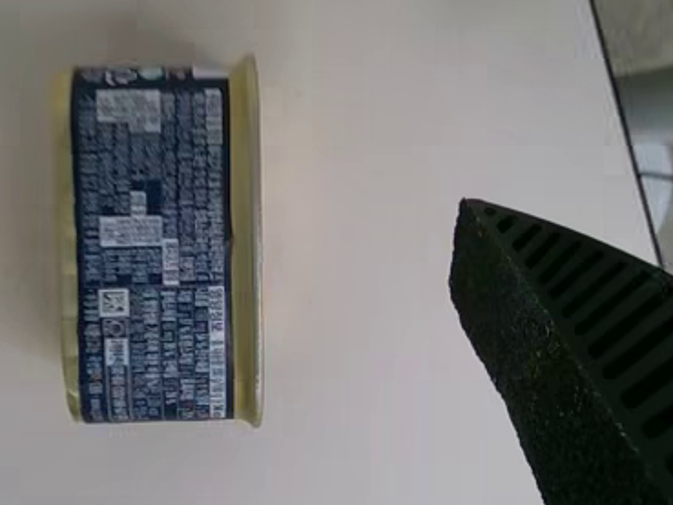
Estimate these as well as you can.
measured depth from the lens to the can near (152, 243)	6.6 inches
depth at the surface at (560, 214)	10.2 inches
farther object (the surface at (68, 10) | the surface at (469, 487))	the surface at (469, 487)
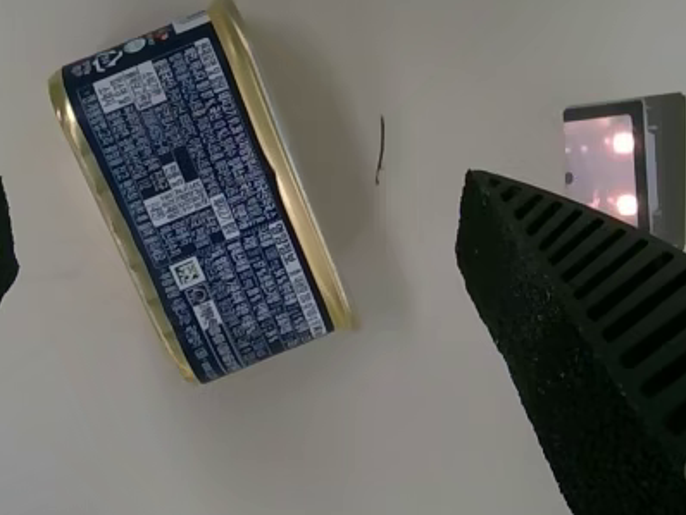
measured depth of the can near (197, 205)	6.5 inches
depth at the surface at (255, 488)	9.8 inches
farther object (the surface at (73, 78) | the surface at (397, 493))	the surface at (397, 493)
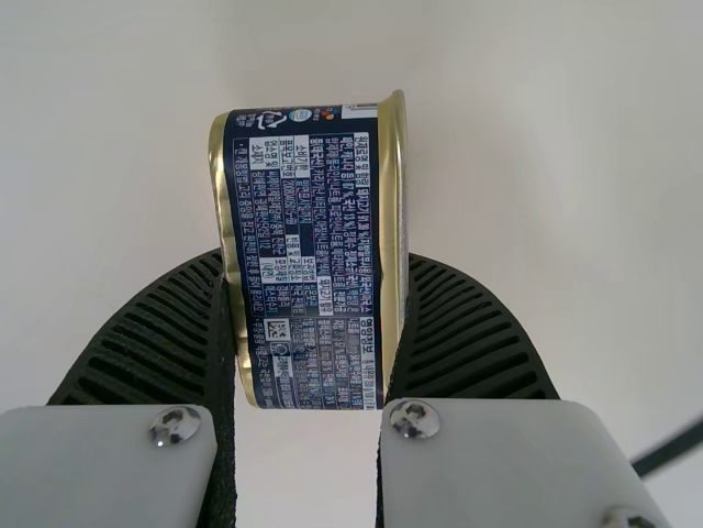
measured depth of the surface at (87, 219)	7.8 inches
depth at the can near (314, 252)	4.1 inches
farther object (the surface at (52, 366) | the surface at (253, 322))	the surface at (52, 366)
